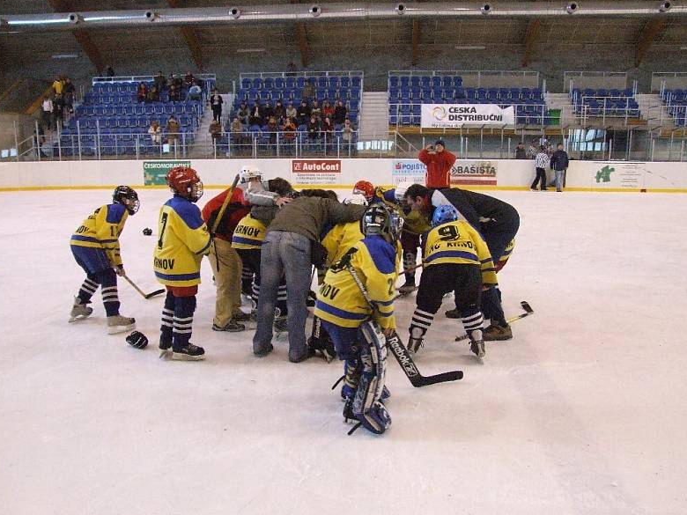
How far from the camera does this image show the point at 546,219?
11.6 metres

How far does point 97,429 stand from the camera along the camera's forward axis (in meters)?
3.21

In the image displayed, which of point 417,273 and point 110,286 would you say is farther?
point 417,273

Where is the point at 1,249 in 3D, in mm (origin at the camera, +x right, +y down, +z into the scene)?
(-5215, -121, 8641)

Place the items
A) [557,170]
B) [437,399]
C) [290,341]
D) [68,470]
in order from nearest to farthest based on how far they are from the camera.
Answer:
[68,470], [437,399], [290,341], [557,170]

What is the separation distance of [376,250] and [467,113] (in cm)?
1745

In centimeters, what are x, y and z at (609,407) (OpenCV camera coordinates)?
(163, 92, 349)

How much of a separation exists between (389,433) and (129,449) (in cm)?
140

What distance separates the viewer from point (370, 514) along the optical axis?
2.45 meters

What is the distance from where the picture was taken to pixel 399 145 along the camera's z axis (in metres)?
18.3

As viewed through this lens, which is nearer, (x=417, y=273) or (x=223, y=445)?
(x=223, y=445)

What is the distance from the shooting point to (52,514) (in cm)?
245

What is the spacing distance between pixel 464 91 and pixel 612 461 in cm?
2211

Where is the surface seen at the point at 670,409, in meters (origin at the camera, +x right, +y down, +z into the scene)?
(1.99, 0.92, 3.45)

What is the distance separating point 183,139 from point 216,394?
16929 mm

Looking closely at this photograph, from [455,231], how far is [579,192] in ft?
49.2

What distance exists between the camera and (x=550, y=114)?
21501 mm

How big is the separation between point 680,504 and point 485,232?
284 cm

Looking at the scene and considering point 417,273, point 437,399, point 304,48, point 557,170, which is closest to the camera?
point 437,399

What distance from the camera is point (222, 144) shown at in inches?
741

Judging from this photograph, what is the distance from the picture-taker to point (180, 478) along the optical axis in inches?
107

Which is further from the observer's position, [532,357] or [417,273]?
[417,273]

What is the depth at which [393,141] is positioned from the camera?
18.4 m
